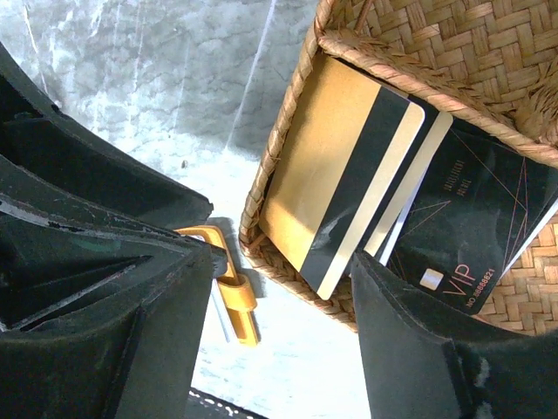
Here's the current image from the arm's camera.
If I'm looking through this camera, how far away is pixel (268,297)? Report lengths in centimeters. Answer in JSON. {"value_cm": 26.7}
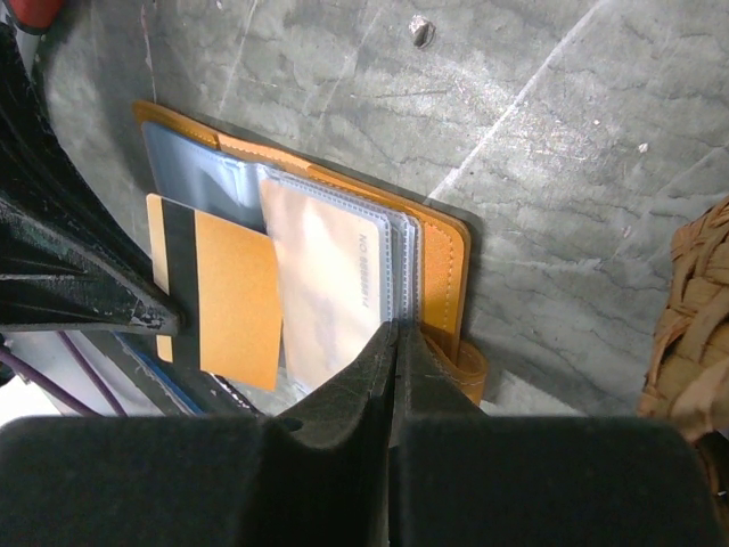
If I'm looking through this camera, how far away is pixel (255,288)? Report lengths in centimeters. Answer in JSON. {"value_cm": 19.2}
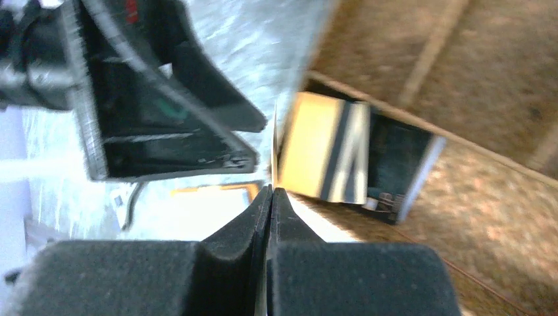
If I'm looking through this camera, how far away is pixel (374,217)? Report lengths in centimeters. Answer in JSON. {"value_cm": 26.1}
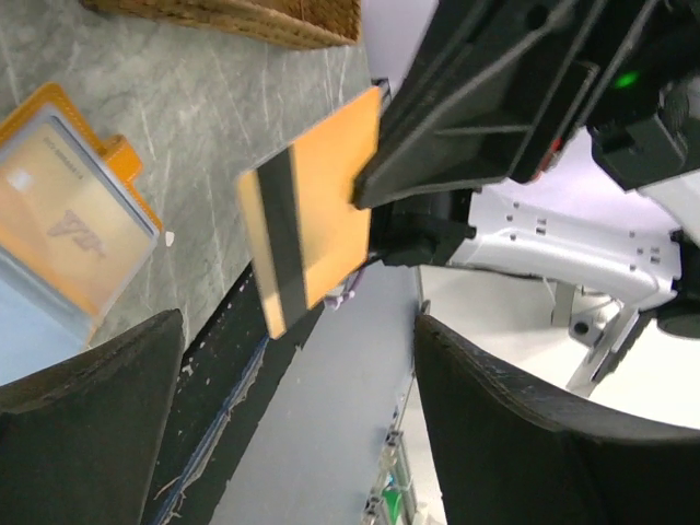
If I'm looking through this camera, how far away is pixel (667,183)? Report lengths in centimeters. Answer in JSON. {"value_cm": 32.2}
